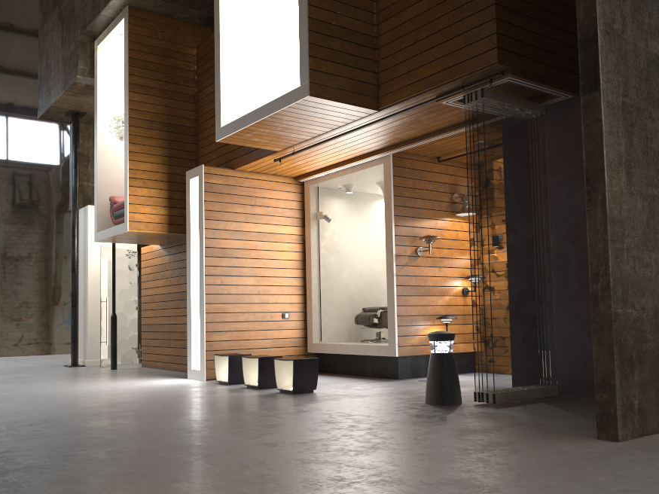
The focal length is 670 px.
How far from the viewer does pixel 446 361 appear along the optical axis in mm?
6345

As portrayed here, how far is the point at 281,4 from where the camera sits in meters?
8.96

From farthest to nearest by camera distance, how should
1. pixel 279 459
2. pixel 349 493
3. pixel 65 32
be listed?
pixel 65 32 → pixel 279 459 → pixel 349 493

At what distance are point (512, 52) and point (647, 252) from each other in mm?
2383

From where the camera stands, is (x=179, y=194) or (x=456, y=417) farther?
(x=179, y=194)

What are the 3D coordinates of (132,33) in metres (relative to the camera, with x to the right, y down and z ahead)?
(-3.05, -3.31, 10.40)

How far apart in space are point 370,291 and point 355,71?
467cm

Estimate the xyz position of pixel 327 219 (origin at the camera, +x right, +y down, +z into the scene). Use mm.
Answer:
(-25, -422, 10343)

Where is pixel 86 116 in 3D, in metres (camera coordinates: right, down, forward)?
(-4.97, -2.67, 13.64)

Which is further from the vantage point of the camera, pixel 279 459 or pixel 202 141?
pixel 202 141

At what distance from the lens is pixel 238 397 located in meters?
7.21

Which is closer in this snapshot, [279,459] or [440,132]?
[279,459]

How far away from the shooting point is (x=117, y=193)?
1147cm

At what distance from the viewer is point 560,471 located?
3.53 metres

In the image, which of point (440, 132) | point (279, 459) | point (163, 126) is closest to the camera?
point (279, 459)

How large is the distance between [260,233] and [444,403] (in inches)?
183

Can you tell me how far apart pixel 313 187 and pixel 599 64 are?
6.28 metres

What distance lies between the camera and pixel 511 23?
622cm

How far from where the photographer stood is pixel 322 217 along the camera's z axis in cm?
1040

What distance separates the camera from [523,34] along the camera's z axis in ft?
20.7

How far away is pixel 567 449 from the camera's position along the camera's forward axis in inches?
161

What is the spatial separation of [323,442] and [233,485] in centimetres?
123

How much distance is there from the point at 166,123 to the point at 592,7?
737 cm
